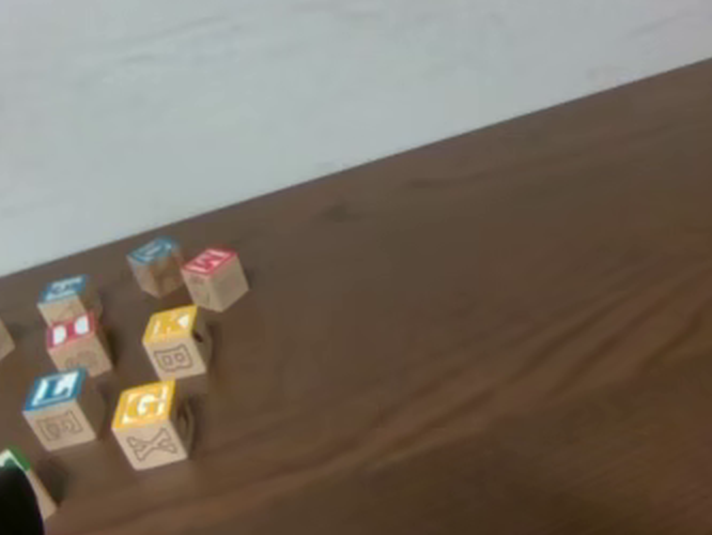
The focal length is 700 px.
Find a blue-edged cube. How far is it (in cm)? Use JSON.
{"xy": [65, 405], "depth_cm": 37.5}
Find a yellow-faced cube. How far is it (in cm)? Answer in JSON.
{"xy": [155, 424], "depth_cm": 34.8}
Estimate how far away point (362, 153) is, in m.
0.64
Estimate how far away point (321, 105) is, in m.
0.61
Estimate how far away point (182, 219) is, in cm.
62.7
